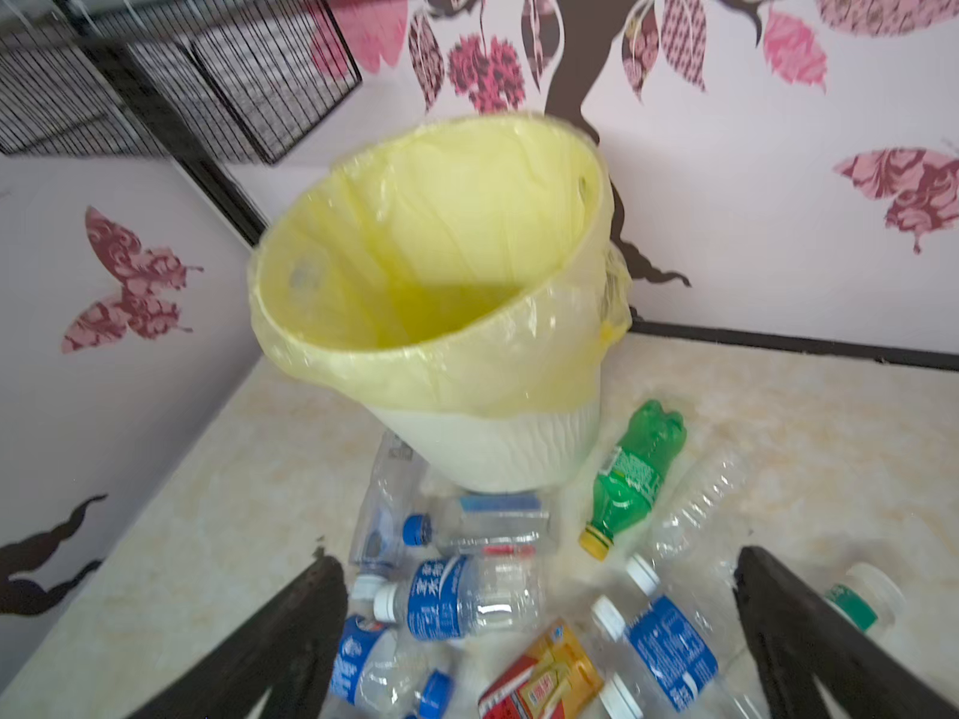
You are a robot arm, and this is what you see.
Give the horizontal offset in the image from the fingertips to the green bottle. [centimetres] 9.3 centimeters to the right.
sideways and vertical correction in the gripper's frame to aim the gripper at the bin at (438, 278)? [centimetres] Move 11.5 centimeters to the left and 6.6 centimeters down.
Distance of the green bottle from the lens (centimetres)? The green bottle sits about 39.6 centimeters away.
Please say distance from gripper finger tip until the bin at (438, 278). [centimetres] Around 42.2 centimeters to the bin.
